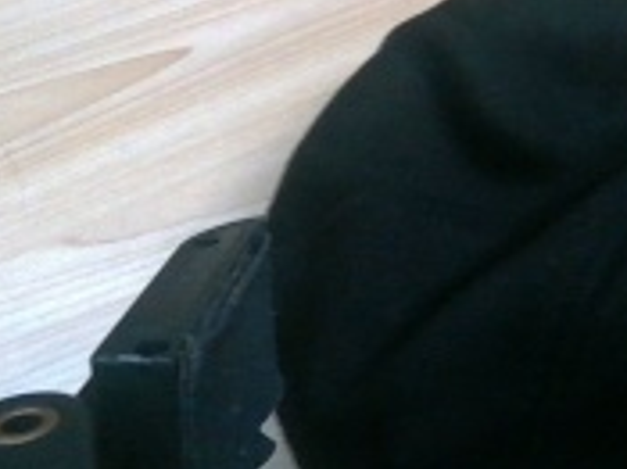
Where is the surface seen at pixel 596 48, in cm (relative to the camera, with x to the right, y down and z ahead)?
(7.6, -5.0, 20.3)

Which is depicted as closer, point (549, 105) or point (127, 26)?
point (549, 105)

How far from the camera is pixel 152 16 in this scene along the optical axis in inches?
10.78

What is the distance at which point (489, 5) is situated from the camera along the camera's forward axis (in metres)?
0.202

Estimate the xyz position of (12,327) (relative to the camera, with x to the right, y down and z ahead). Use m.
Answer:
(-0.082, 0.026, 0.227)

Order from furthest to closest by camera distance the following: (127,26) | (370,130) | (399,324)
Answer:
(127,26)
(370,130)
(399,324)

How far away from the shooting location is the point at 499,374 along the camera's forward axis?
0.428 feet

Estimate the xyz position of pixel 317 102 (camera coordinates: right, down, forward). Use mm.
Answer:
(2, -43, 256)

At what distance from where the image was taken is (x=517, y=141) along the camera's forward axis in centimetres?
17.2

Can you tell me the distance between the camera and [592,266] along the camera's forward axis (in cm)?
12.5

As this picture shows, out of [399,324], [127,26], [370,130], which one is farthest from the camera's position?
[127,26]

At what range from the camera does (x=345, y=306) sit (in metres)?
0.150

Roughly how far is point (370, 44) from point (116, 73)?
0.084 m

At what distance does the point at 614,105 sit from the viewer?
19.5 centimetres

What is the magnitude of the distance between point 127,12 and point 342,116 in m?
0.122

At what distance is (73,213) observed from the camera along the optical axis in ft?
0.793

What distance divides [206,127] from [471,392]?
14.9cm

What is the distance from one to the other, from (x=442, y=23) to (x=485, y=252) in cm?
7.3

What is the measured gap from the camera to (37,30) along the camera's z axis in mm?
273

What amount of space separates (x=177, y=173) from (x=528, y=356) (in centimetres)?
14.6

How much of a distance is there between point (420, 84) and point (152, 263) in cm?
9.6

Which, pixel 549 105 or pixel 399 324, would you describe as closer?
pixel 399 324
